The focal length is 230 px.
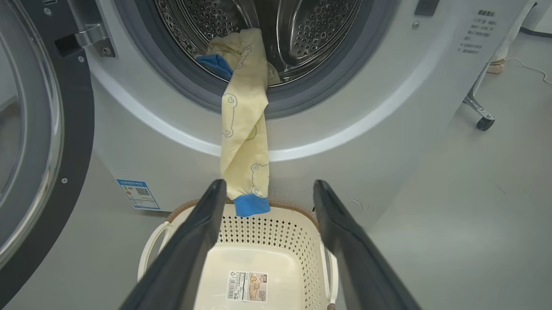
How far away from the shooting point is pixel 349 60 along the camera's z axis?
29.0 cm

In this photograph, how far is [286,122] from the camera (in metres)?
0.37

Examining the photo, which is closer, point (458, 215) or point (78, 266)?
point (78, 266)

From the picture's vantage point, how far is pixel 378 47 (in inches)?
10.98

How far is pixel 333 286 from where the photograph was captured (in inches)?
12.49

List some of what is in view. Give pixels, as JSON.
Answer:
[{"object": "steel drum", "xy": [315, 28]}]

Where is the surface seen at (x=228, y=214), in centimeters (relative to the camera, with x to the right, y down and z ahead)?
(-9.6, 12.1, 45.7)

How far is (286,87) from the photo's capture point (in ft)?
1.16

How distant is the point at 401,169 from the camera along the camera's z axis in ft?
1.31

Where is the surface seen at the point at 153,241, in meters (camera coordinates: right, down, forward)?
(-0.202, 0.143, 0.364)

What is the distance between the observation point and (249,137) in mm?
363

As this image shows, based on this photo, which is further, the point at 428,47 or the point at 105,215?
the point at 105,215

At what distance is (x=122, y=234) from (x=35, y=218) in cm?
34.5

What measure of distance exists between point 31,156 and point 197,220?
24.8cm

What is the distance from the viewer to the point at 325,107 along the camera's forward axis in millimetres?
343

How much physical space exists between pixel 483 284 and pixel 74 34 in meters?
0.83

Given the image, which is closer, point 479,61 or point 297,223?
point 479,61

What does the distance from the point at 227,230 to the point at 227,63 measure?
34.4cm
